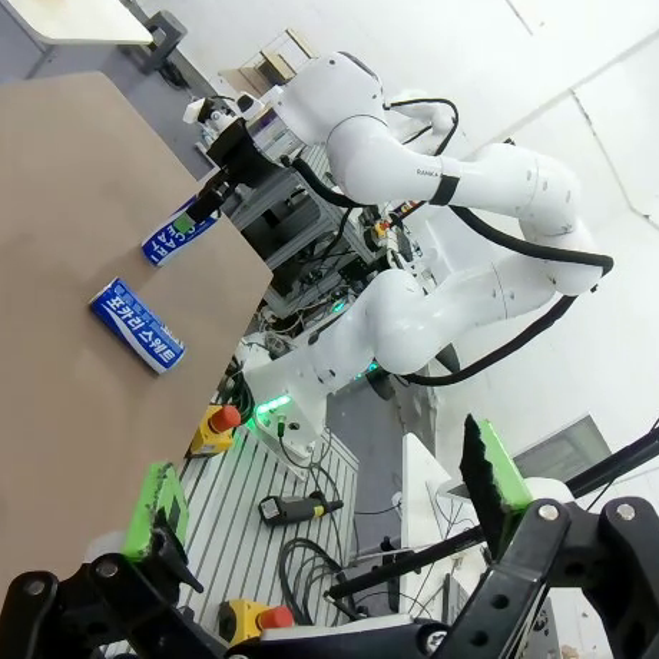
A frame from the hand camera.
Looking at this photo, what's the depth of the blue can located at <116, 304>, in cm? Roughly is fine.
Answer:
62cm.
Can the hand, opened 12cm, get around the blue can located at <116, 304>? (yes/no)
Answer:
Yes.
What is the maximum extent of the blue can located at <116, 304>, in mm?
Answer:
133mm.
